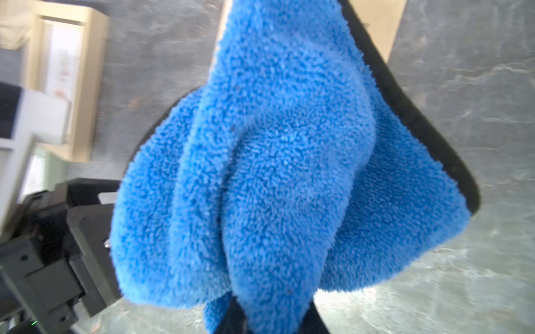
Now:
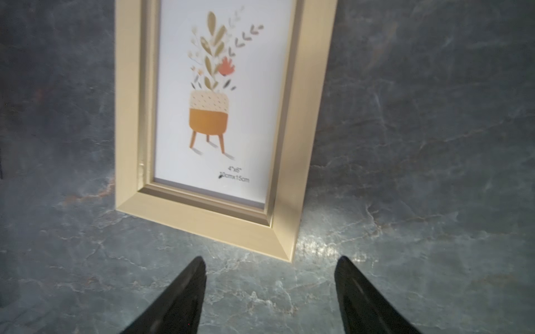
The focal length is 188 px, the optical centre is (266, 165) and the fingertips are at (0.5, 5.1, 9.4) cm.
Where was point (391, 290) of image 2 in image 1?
[402, 308]
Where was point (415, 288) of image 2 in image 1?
[424, 310]
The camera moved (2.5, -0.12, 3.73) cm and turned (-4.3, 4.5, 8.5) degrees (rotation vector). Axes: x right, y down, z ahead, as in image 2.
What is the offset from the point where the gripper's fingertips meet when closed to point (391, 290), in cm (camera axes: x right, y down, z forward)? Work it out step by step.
In image 1: (402, 308)
Lens distortion: small
With the camera's turn undone = (402, 308) rotated by (4.3, -4.5, -8.5) degrees = (392, 262)
Parallax in y = 262 - 290 = -28 px
Pixels from centre = 262 - 165 = 97 px
Depth = (focal length * move down - pixels from centre * move ahead) / parallax = (188 * (-0.12) - 97 * 3.73) / (-28) = (-22.56 - 361.81) / (-28) = -384.37 / (-28) = 13.7 cm
Right of the camera ≈ 9.1 cm
Down from the camera ≈ 8.6 cm
Offset = (right, down, depth) - fingertips = (9.1, 8.6, 13.7) - (0.5, 5.1, 9.4) = (8.6, 3.5, 4.3) cm
Between the fingers? no
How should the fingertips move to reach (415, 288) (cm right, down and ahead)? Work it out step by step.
In image 1: (424, 310)
Lens distortion: small, but non-square pixels can throw off triangulation
Estimated depth ≈ 12.4 cm
Right of the camera ≈ 9.9 cm
Down from the camera ≈ 7.6 cm
Offset = (right, down, depth) - fingertips = (9.9, 7.6, 12.4) - (0.5, 5.1, 9.4) = (9.4, 2.5, 3.0) cm
Between the fingers? no
